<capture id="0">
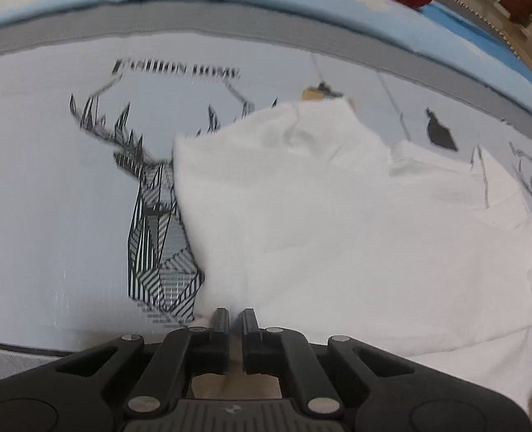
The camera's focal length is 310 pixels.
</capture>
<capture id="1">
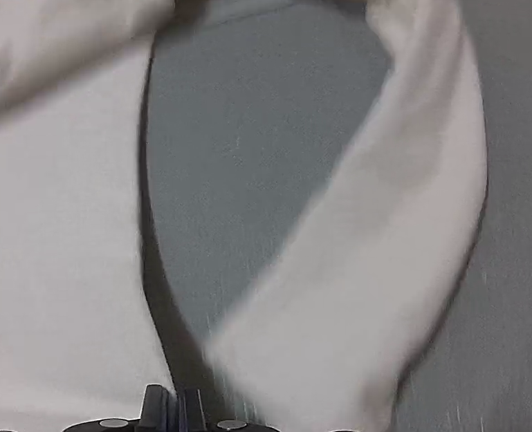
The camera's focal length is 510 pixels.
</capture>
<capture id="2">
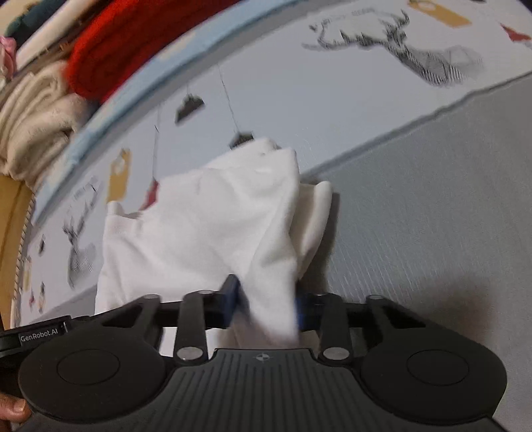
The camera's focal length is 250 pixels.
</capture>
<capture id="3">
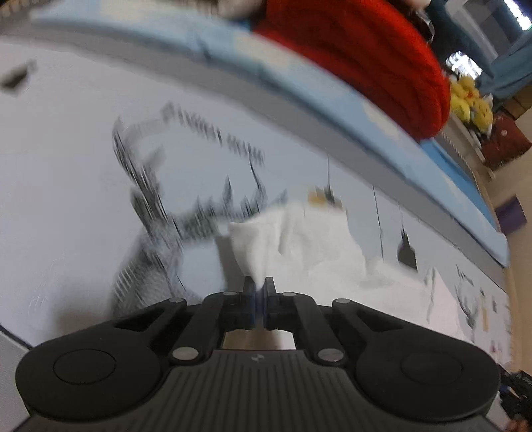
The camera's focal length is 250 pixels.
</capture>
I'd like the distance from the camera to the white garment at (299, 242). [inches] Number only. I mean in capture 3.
8.1

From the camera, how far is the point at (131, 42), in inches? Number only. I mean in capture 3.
10.3

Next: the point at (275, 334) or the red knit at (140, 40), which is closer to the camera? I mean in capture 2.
point at (275, 334)

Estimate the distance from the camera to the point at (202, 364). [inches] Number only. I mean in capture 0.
3.7

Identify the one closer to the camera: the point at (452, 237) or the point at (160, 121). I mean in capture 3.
point at (160, 121)

